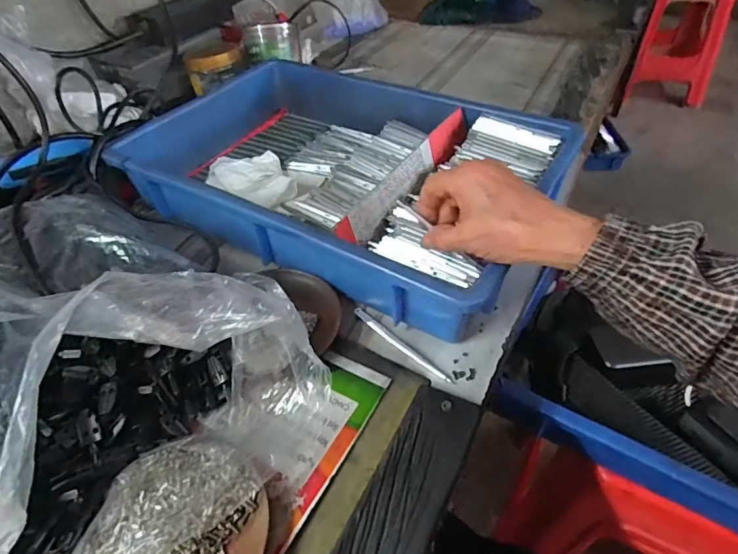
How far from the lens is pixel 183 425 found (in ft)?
1.119

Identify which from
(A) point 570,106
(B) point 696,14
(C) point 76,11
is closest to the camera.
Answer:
(C) point 76,11

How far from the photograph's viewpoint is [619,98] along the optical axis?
2057 millimetres

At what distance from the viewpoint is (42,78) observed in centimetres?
51.5

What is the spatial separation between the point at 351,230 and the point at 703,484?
0.345m

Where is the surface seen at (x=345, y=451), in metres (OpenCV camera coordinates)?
(-0.016, 0.122, 0.327)

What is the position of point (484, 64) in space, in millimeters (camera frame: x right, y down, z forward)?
(204, -375, 827)

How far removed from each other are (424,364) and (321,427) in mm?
96

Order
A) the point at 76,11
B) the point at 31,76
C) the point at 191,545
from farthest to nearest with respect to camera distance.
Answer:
the point at 76,11 → the point at 31,76 → the point at 191,545

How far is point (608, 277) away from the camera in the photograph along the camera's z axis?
0.291 meters

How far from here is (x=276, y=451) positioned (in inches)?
12.88

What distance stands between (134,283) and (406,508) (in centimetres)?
21.5

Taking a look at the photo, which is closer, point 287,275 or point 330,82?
point 287,275

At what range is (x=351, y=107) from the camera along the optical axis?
2.055ft

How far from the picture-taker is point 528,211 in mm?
310

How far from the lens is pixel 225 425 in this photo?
349 millimetres

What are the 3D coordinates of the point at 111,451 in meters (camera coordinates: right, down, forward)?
(-0.174, 0.118, 0.316)

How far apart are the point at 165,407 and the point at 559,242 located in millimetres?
299

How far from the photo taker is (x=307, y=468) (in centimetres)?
32.2

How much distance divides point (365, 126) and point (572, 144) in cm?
27.5

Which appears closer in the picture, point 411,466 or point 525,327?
point 411,466

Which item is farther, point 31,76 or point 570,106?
point 570,106

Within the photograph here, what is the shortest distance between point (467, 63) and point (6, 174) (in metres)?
0.705
